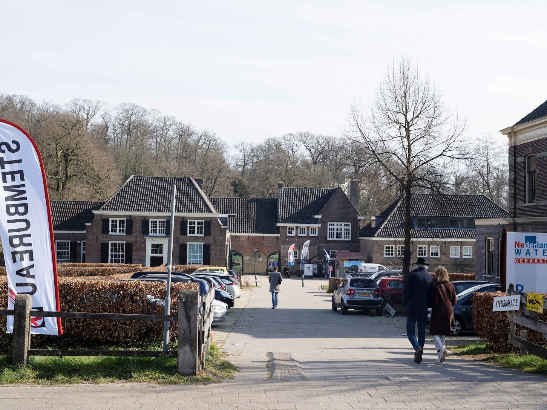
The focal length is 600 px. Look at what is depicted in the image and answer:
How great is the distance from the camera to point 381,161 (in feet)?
80.7

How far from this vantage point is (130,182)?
2066 inches

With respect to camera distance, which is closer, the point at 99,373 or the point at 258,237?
the point at 99,373

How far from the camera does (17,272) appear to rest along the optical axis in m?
9.05

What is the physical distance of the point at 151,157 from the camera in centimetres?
7375

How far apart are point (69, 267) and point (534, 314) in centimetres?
2721

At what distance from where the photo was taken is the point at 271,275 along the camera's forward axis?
26.9m

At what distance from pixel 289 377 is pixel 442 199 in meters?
18.6

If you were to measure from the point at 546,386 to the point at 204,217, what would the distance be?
146ft

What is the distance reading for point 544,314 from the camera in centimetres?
1042

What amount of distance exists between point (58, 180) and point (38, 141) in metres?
3.98

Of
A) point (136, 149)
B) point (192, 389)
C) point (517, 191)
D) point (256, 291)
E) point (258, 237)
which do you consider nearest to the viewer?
point (192, 389)

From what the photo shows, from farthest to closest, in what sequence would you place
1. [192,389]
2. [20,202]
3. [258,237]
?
1. [258,237]
2. [20,202]
3. [192,389]

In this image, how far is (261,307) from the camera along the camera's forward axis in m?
27.7

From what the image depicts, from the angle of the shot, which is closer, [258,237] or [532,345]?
[532,345]

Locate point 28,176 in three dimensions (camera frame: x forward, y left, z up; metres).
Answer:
(9.15, 3.69, 0.43)

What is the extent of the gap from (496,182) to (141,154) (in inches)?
1597

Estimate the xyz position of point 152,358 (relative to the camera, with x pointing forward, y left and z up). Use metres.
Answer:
(8.80, 1.77, -2.24)

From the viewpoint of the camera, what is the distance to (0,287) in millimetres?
11107

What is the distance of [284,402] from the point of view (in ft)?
22.6

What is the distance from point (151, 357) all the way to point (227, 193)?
6693cm

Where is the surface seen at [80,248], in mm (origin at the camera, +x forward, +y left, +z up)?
(52310, 16648, -3796)

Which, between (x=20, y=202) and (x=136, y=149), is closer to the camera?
(x=20, y=202)
